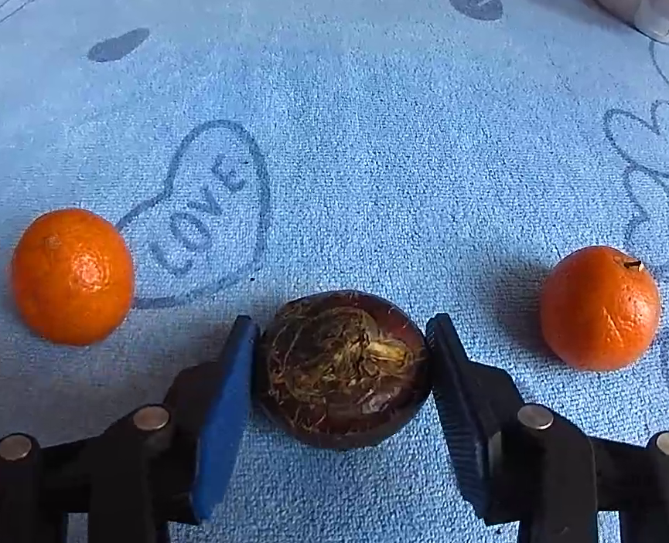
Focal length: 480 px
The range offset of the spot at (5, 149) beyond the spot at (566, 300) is 44 mm.
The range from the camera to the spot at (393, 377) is 106 mm.
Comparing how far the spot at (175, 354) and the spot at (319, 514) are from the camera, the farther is the spot at (175, 354).
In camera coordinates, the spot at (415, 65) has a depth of 211 mm.
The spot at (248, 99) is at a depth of 191 mm.
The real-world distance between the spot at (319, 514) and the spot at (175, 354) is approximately 61 mm.
